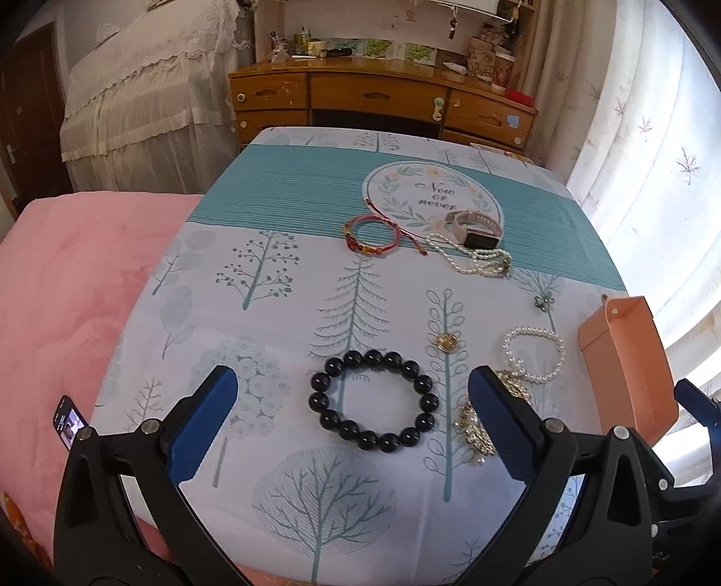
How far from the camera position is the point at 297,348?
0.223 meters

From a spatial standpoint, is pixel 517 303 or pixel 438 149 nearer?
pixel 517 303

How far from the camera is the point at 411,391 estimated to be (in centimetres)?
20.3

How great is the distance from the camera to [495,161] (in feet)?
1.542

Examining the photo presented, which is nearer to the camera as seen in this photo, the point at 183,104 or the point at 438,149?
the point at 438,149

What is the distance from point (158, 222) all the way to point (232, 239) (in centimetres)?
37.4

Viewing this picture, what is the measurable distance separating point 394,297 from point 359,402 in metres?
0.104

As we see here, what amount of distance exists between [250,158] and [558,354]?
1.722 ft

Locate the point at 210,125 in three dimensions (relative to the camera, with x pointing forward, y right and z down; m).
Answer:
(0.924, -0.610, -0.669)

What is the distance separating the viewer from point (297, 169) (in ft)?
1.303

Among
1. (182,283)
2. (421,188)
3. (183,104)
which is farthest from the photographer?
(183,104)

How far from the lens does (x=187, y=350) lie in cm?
21.3

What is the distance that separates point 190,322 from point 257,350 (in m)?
0.078

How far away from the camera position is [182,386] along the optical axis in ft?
0.629

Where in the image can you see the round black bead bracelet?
[374, 402]

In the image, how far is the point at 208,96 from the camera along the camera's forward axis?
841 millimetres

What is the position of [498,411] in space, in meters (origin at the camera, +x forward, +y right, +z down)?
(0.081, 0.051, 0.045)

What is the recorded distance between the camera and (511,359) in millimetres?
219
